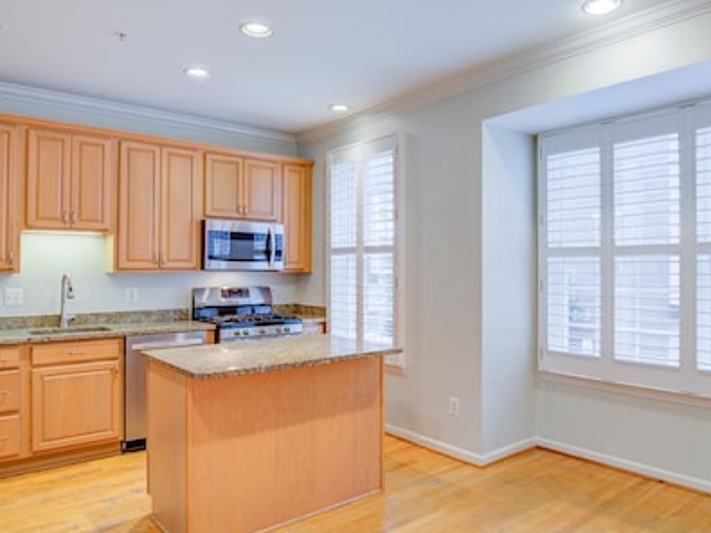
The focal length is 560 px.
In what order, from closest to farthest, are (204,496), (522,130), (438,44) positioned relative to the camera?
(204,496)
(438,44)
(522,130)

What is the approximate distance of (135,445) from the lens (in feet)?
13.9

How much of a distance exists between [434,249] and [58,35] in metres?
2.66

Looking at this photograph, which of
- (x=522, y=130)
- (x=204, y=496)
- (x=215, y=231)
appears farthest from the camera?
(x=215, y=231)

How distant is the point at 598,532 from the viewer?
9.13 ft

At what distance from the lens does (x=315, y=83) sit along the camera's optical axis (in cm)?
401

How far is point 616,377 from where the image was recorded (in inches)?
142

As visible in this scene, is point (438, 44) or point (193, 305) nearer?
point (438, 44)

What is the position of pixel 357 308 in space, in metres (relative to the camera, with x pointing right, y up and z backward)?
(0.03, -0.36, -4.77)

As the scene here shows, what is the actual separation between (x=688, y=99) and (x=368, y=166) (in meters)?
2.38

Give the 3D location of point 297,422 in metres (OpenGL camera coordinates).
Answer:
(-0.30, -0.82, -2.99)

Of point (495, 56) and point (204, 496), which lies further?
point (495, 56)

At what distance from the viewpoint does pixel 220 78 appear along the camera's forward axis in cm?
394

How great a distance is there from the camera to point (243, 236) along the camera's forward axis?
4912 mm

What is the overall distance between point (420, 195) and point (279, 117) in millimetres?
1581

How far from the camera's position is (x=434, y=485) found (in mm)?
3434

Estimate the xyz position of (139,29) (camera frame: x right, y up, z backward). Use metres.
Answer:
(-1.17, 1.30, -3.13)

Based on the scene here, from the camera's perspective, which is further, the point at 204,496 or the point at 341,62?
the point at 341,62

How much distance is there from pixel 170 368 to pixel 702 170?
123 inches

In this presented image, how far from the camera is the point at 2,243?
392 cm

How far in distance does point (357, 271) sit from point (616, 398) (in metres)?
2.20

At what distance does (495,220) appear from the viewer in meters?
3.79

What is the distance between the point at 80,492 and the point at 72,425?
589mm
